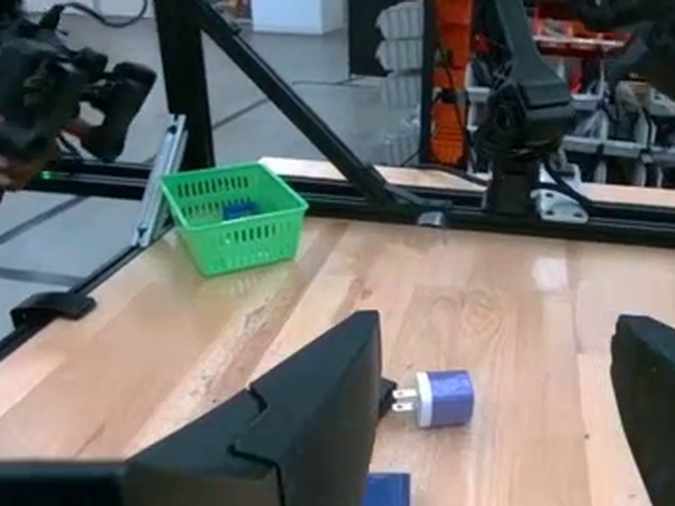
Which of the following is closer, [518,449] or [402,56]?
[518,449]

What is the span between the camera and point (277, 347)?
49.3 cm

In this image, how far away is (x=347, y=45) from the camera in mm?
4972

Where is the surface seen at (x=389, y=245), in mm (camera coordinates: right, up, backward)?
(56, 8, -642)

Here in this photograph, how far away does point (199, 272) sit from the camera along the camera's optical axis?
23.91 inches

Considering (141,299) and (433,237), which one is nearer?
(141,299)

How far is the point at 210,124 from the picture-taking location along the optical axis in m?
0.723

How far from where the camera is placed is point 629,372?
0.297ft

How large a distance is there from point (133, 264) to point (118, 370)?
17.0 cm

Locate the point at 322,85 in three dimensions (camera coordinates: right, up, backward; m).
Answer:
(-0.093, 1.179, -4.408)

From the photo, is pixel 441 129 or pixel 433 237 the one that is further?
pixel 441 129

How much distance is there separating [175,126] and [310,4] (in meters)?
4.765

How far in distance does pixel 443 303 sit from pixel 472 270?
68mm

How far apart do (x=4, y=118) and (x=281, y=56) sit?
4.707m

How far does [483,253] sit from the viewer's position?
620 millimetres

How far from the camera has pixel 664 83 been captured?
45.1 centimetres

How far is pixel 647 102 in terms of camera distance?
6.643 feet
